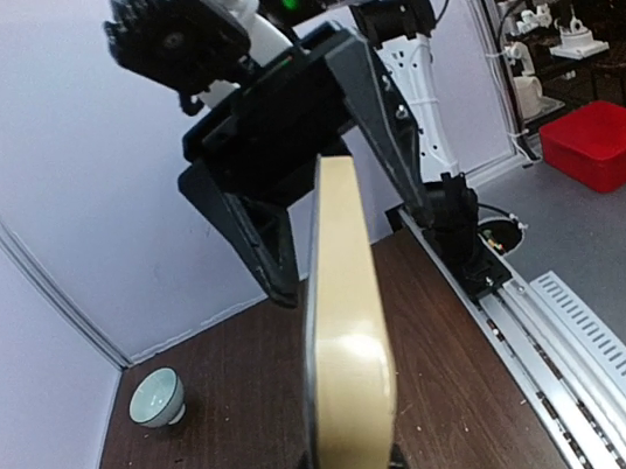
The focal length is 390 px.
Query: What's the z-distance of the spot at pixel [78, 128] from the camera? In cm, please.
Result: 62 centimeters
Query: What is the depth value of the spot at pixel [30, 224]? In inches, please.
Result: 27 inches
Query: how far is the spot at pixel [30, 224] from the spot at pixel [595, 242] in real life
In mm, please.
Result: 1015 millimeters
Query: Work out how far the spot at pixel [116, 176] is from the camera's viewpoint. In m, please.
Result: 0.67 meters
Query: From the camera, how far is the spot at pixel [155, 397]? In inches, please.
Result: 24 inches
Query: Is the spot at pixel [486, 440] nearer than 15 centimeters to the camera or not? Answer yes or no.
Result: No
